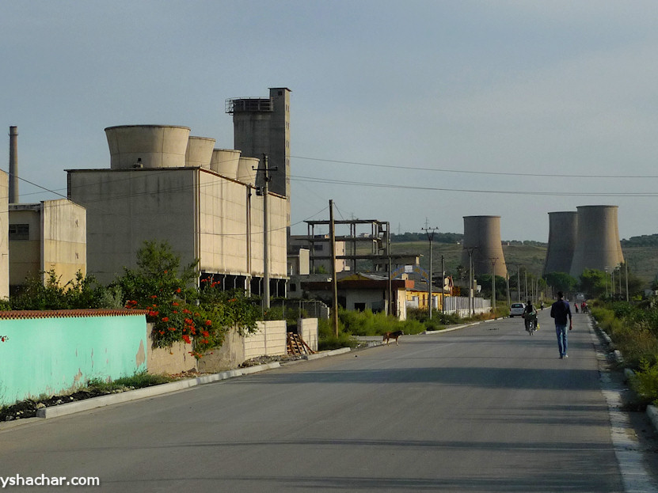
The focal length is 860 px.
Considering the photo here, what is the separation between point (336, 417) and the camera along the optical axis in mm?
12693

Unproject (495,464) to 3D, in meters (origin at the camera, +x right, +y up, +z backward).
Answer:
(1.73, -2.28, -8.99)

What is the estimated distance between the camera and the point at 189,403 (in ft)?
51.0

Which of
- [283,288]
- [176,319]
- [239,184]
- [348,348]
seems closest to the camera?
[176,319]

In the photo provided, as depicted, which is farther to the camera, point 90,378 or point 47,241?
point 47,241

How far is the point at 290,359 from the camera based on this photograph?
1153 inches

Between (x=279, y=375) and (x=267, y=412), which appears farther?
(x=279, y=375)

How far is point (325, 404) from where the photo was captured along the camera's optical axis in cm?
1445

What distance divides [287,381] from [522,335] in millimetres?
28592

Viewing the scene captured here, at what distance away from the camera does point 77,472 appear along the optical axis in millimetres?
8605

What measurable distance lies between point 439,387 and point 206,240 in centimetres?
4135

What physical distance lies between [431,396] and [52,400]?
274 inches

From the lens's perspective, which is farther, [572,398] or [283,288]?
[283,288]

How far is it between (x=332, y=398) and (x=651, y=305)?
115ft

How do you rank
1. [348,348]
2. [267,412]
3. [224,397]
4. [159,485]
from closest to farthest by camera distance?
[159,485] → [267,412] → [224,397] → [348,348]

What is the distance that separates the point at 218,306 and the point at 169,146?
35.5m

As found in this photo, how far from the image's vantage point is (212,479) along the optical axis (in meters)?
8.12

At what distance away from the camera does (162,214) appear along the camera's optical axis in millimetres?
56098

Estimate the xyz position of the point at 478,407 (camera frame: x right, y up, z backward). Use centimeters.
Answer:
(244, -262, -1404)

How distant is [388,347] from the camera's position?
122ft

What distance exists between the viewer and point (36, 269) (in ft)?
164

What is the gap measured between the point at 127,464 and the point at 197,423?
3.37 m

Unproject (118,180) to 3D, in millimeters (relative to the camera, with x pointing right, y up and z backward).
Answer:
(-13985, 4416, -56721)
